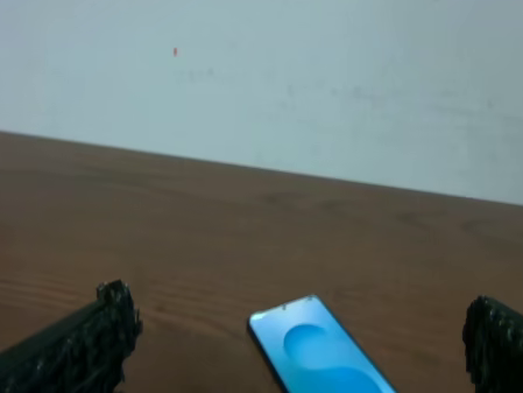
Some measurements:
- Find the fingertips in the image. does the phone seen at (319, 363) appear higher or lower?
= lower
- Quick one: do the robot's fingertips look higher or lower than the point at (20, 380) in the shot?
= higher
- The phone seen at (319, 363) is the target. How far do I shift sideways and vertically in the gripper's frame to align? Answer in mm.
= 16 right / 189 down
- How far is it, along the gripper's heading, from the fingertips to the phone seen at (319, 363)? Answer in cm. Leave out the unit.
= 13.7
